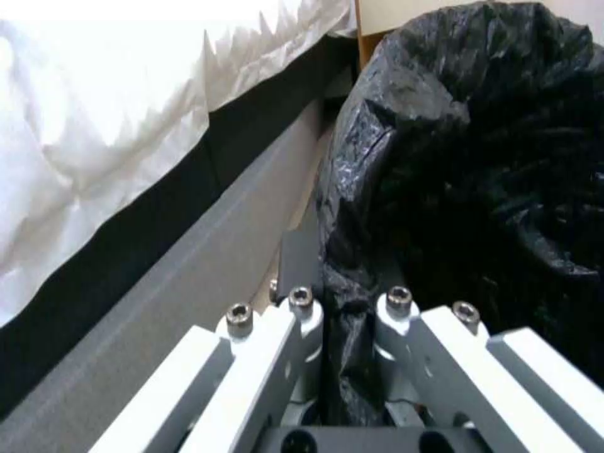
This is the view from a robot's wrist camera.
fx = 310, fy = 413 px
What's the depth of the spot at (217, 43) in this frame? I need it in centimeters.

~48.5 centimeters

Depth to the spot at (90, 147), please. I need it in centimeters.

~34.3 centimeters

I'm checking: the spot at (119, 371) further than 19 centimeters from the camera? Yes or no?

yes

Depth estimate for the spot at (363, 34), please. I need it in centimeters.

~101.6 centimeters

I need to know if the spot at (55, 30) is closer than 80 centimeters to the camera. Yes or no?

yes

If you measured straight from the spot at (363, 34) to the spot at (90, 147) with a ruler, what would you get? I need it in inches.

~35.6 inches

